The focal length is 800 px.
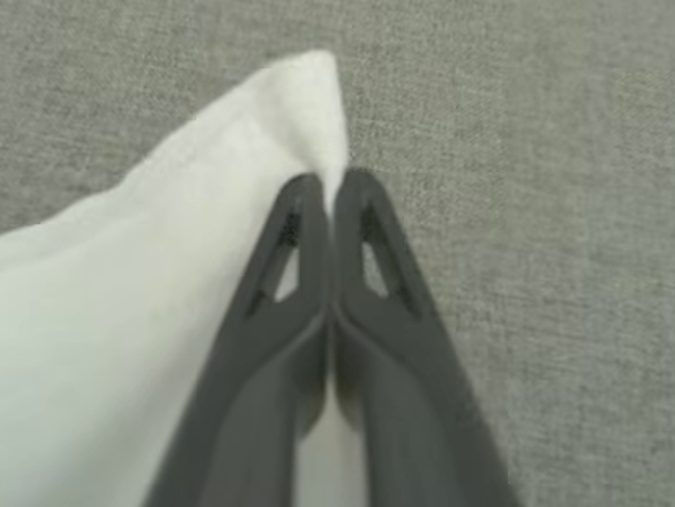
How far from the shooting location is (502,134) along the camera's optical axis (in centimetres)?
16.4

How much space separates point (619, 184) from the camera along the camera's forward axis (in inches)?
6.50

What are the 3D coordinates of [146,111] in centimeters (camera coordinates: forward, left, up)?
(15.2, 3.7, 2.7)

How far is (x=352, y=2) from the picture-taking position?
17.1 centimetres

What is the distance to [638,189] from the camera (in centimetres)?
16.6

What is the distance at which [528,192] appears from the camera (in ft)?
0.527

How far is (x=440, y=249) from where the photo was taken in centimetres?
15.3

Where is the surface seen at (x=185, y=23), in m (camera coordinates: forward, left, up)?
(0.161, 0.032, 0.048)

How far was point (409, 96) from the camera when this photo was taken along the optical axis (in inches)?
6.45

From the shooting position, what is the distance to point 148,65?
15.6 centimetres

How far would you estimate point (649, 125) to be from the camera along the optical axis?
0.564 feet

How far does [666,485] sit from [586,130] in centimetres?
6.8

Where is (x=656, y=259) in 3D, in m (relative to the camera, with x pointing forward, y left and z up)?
(0.161, -0.062, -0.001)
